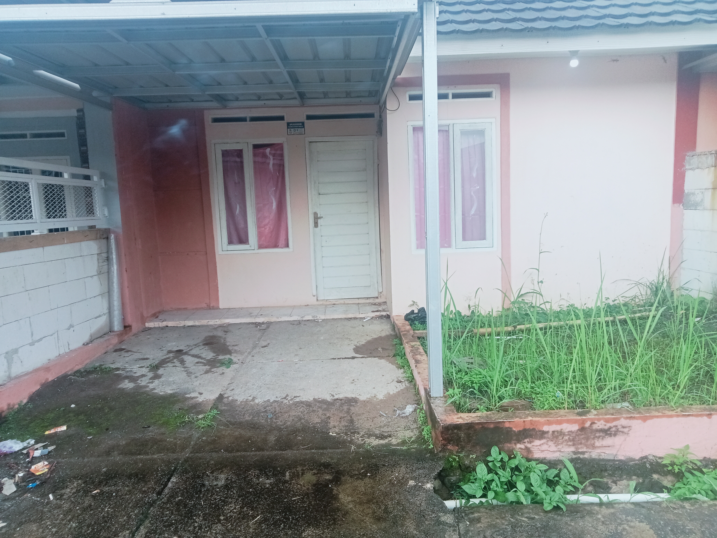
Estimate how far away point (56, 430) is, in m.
3.584
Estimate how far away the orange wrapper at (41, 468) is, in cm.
303.6
